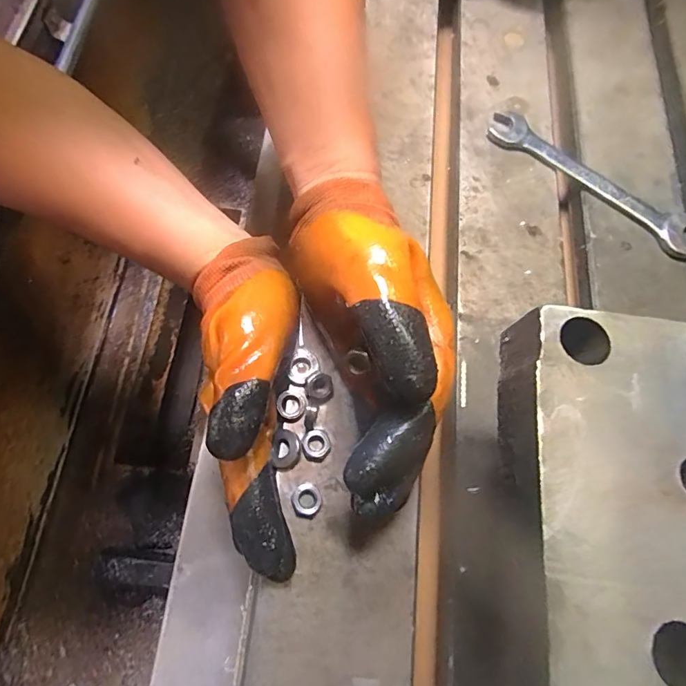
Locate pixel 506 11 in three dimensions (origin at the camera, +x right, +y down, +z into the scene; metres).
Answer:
(0.151, -0.309, 0.413)

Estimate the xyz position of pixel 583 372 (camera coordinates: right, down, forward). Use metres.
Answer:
(0.089, 0.010, 0.174)

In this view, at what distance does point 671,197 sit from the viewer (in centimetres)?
36.7

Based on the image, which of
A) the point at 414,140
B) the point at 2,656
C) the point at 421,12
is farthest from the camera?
the point at 2,656

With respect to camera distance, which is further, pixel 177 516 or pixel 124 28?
pixel 124 28

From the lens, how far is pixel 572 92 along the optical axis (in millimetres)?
397

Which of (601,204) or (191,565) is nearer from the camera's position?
(191,565)

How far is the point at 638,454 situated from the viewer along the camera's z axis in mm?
168

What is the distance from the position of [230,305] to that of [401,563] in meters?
0.175

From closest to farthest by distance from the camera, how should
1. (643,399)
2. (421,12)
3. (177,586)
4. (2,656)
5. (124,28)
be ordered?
1. (643,399)
2. (177,586)
3. (421,12)
4. (2,656)
5. (124,28)

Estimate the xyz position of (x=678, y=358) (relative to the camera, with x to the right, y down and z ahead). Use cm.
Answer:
(12.8, 0.6, 18.1)

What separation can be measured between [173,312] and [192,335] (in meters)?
0.156

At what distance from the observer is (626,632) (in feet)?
0.492

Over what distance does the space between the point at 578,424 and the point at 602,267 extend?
22.3 centimetres

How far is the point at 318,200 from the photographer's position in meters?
0.230

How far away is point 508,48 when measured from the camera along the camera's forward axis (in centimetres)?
39.9

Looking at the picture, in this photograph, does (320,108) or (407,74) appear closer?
(320,108)

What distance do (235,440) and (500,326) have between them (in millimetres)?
201

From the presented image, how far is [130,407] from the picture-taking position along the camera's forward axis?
77.5cm

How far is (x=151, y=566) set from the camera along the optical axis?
2.039 feet

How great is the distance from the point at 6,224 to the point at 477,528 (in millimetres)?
534

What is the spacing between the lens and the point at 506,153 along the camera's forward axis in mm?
360

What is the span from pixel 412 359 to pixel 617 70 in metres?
0.398
